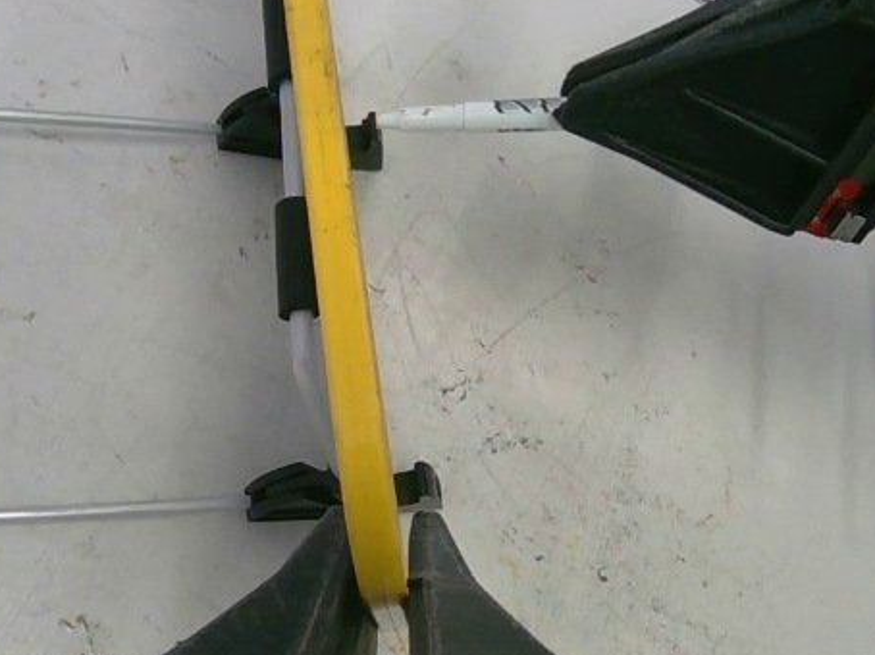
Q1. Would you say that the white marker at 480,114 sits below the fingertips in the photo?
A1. No.

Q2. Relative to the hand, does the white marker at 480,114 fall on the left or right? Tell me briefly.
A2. Right, that's it.

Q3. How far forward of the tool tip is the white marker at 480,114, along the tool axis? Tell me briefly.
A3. 6.6 inches.

